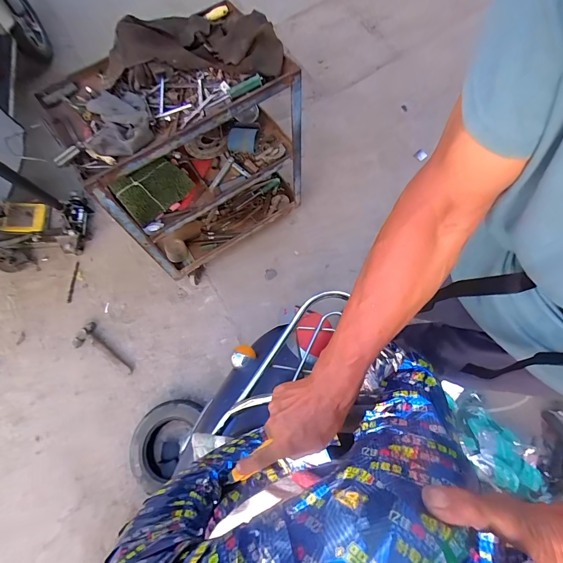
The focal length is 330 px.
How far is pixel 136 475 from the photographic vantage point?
1.21 meters

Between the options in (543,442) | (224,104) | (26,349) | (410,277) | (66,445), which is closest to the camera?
(410,277)

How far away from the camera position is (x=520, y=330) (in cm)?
45.7

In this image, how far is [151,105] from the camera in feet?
2.98

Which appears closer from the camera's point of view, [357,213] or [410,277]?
[410,277]

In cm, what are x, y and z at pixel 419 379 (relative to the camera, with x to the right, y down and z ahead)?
(16.2, 11.4, 38.3)

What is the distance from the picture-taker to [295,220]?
1.54 metres

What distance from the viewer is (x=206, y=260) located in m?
1.39

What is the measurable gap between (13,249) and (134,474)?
121.6cm

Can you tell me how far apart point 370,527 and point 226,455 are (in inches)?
12.50

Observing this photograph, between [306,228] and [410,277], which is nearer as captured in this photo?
[410,277]

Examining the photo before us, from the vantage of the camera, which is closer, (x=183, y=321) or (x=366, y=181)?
(x=183, y=321)

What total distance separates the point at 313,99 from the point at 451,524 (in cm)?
199.3

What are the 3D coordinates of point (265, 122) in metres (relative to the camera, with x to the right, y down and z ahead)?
(-0.063, -0.618, 1.277)

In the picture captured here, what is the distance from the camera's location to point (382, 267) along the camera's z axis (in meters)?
0.35

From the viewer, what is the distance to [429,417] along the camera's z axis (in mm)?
339

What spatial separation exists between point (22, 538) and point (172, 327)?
942mm

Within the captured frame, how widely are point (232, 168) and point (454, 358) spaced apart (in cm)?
92.9

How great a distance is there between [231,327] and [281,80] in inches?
36.75

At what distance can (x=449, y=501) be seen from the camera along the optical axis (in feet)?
0.82

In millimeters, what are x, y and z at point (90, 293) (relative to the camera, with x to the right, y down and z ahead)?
(-898, 58, 1537)

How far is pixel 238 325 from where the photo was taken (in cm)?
141.8

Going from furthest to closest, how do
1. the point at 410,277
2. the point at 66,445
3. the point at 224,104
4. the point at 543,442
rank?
the point at 66,445 → the point at 543,442 → the point at 224,104 → the point at 410,277
